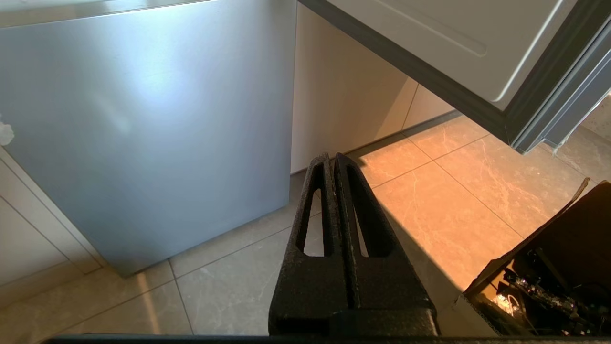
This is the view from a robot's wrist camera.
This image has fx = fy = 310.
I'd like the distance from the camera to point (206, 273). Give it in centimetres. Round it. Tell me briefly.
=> 104 cm or so.
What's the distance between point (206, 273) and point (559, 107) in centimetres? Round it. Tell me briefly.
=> Approximately 102 cm.
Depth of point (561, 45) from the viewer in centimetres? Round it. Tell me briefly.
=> 25 cm or so.
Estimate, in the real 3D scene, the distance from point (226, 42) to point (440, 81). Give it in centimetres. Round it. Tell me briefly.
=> Roughly 47 cm in a straight line.
